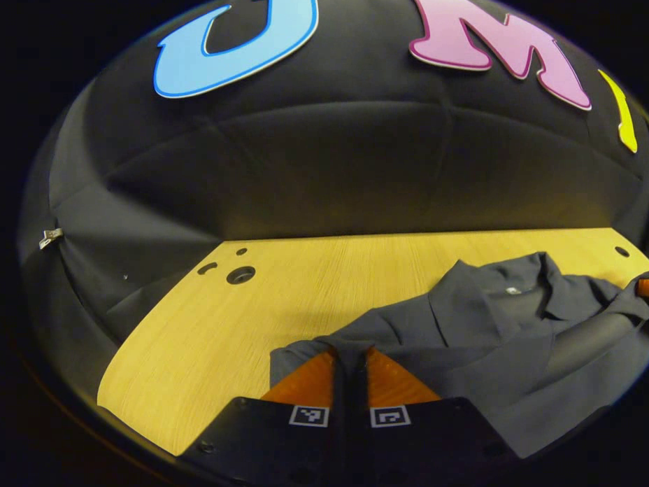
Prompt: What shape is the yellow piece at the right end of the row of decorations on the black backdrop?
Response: It is a narrow, elongated strip.

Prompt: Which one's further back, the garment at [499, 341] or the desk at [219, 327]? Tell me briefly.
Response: My answer is the desk.

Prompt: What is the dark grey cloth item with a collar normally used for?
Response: Wearing on the upper body.

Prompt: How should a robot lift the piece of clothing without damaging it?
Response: Pinch the fabric gently and lift slowly.

